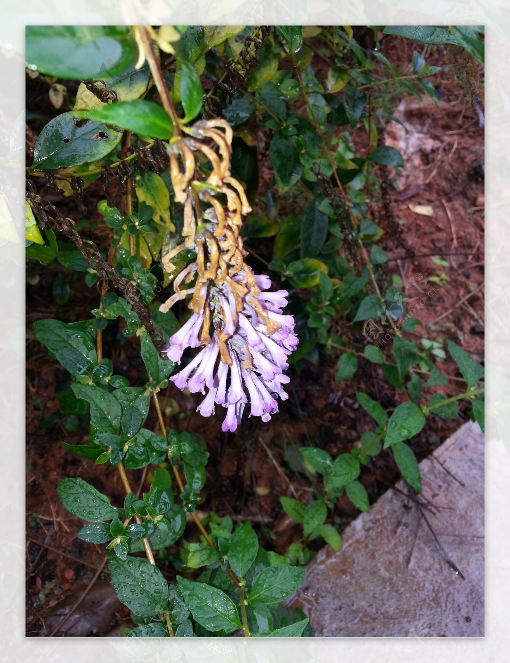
How wide should I open the fingers to get around the green leaf at 79,50, in inches?
About 1.1 in
Can you estimate how wide the dead twig at 79,600 actually is, in inches?
About 0.1 in
Give your best guess for how wide the leaf with holes at 73,142 is. Report lengths in inches.
About 1.3 in
Looking at the purple flower cluster, how wide is it, in inches?
About 2.6 in
How much does the leaf with holes at 73,142 measure along its longest side, in inches?
About 2.2 in
Between the green leaf at 79,50 and the plant stem at 182,486, what's closest to the camera?
The green leaf
